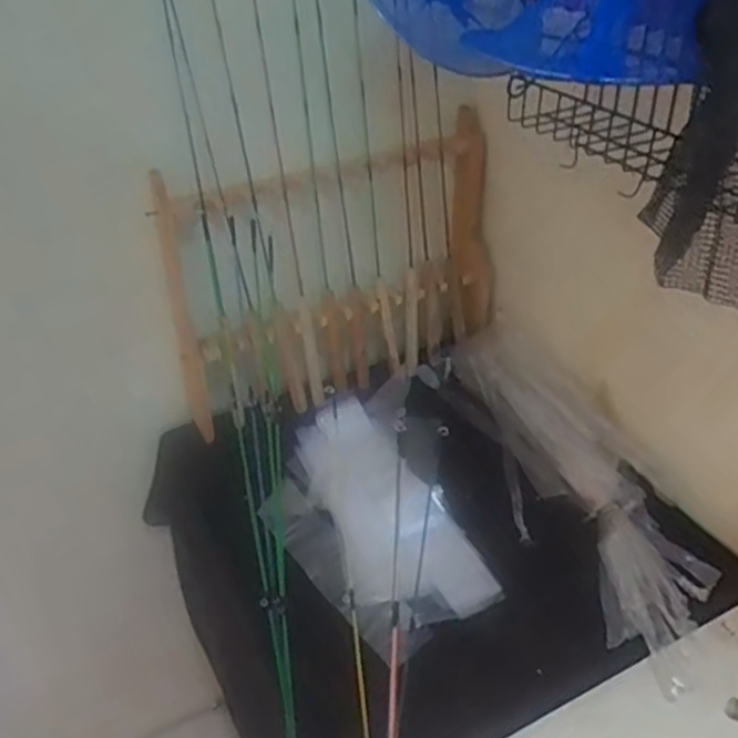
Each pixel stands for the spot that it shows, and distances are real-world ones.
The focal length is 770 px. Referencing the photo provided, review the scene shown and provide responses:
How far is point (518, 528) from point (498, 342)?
293 millimetres

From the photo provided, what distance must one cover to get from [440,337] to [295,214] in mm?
313

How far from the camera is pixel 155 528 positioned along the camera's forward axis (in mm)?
1260

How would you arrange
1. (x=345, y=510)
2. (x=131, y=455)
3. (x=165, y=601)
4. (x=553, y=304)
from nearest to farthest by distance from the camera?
(x=345, y=510)
(x=553, y=304)
(x=131, y=455)
(x=165, y=601)

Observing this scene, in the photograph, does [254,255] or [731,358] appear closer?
[731,358]

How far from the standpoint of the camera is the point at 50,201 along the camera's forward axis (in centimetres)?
83.0

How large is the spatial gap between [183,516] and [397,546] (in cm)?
48.0

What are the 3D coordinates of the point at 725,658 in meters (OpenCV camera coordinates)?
(0.371, 0.301, 0.802)

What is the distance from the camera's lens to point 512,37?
0.802 metres

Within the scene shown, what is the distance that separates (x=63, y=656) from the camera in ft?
4.285

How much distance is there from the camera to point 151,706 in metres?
1.391

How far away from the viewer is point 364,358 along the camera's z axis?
1.189m

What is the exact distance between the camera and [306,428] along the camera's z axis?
3.513 feet

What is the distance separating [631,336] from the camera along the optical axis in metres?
0.969

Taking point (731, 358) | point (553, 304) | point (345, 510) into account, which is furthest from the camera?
point (553, 304)

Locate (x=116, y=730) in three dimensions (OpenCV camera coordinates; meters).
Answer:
(-0.453, 0.650, 1.384)

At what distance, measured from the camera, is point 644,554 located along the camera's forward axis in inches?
34.35

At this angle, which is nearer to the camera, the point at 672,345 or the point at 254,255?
the point at 672,345

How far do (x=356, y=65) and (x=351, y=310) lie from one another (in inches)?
13.20

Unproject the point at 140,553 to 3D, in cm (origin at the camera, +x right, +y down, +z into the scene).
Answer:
(-37.8, 30.5, 127.3)

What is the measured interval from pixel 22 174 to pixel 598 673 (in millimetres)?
751

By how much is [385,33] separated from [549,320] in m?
0.442
